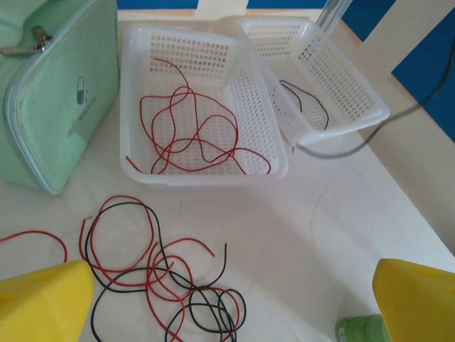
**If this photo were mirrored horizontally, on which side of the gripper would the green pouch appear, left or right?**
Right

**In a 1x2 grid whose cells are indexed by increasing x, which cell contains the green pouch, column 0 or column 1?**
Column 0

